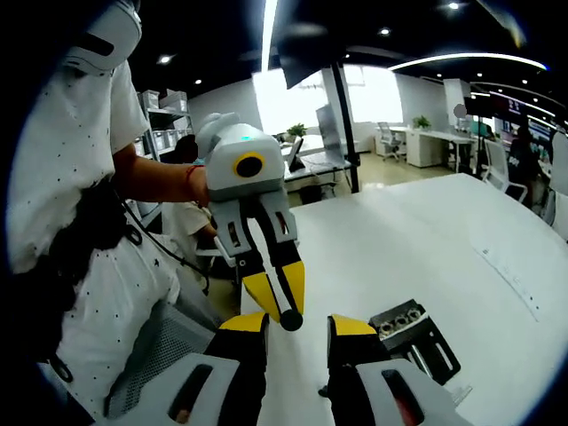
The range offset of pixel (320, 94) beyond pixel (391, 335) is 336 cm.
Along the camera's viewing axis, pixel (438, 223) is 44 cm out.
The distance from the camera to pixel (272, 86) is 340 cm.
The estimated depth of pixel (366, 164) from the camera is 360 cm.
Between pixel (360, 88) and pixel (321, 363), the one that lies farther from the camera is pixel (360, 88).
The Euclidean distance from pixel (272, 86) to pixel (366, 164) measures 274 cm.
